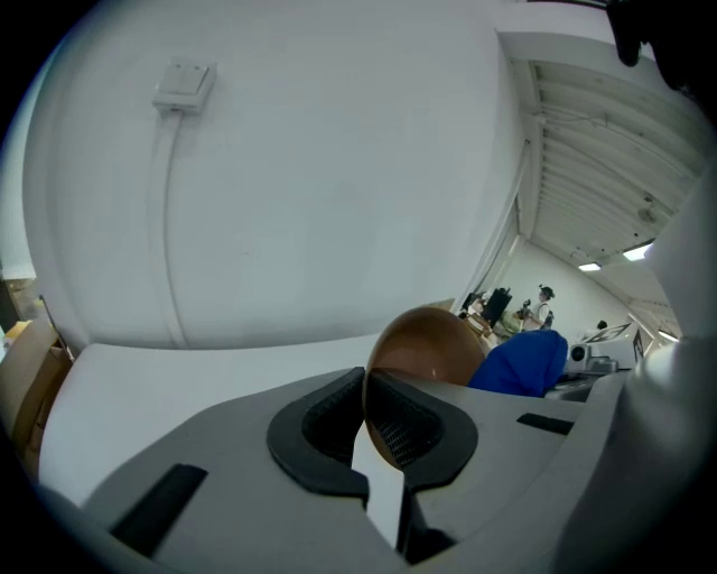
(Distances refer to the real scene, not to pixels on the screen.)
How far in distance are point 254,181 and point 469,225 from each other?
1077 mm

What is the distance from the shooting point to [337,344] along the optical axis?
0.48 metres

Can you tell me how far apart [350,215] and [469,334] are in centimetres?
38.8

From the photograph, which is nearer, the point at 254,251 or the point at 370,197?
the point at 254,251

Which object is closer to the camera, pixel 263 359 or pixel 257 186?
pixel 257 186

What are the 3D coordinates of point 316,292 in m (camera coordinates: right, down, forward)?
(-0.134, 0.018, 0.490)

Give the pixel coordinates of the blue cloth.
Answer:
(521, 361)

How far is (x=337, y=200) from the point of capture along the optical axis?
380 mm

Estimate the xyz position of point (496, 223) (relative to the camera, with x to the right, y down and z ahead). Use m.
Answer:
(1.219, -0.563, 1.248)

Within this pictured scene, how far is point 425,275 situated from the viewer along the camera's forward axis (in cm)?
84.1

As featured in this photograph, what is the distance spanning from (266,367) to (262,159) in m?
0.43

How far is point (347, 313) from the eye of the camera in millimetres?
628

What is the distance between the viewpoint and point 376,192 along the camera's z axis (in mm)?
429

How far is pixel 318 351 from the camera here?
17.19 inches

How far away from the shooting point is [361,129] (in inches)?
12.13

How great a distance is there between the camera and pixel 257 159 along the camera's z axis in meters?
0.24

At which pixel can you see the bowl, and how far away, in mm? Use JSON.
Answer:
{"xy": [431, 342], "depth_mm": 145}

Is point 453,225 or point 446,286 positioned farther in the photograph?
point 446,286

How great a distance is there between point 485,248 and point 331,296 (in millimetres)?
1524
